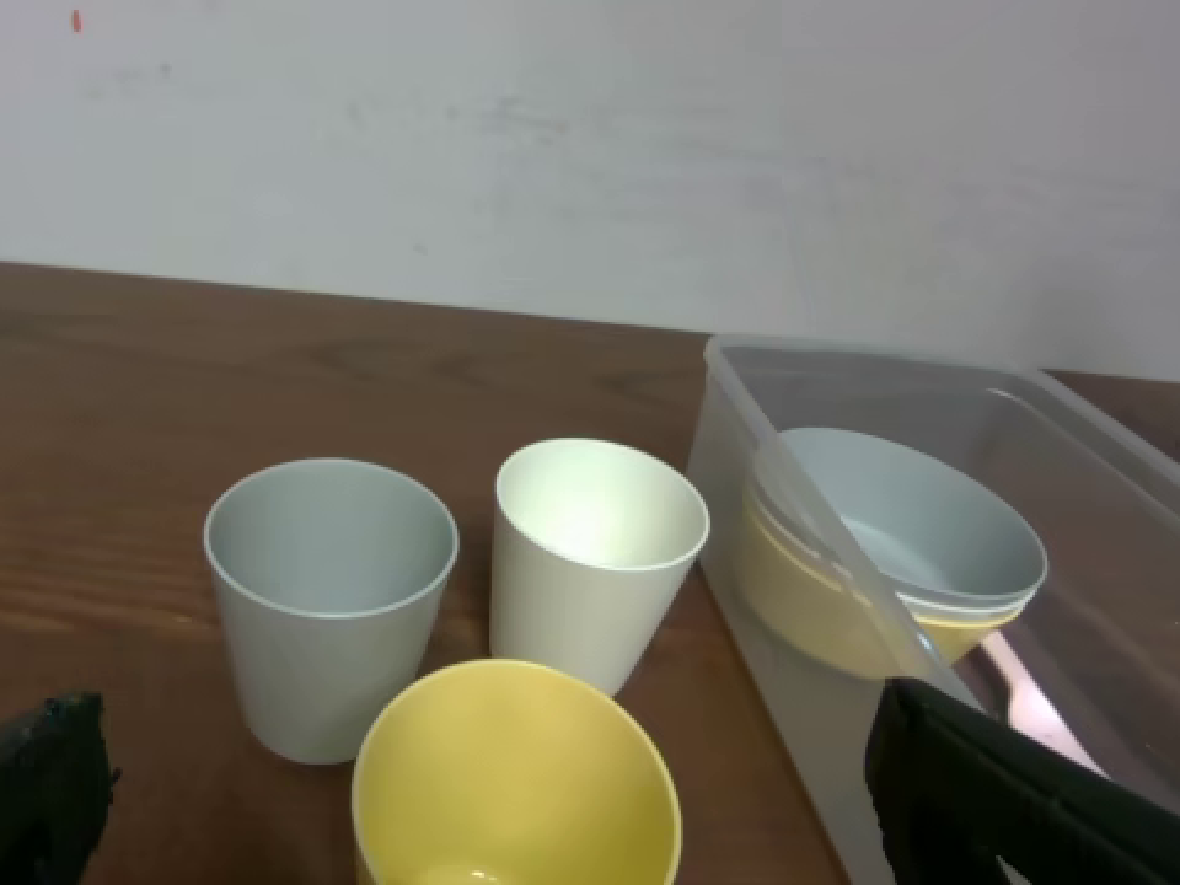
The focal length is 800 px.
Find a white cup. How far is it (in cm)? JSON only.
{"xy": [601, 512], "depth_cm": 32.1}
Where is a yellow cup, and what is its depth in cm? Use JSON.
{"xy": [512, 787], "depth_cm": 22.6}
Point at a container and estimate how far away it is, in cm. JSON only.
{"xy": [1132, 635], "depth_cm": 33.7}
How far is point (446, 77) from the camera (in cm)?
51.6
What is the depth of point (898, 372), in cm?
38.4
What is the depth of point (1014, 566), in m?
0.323
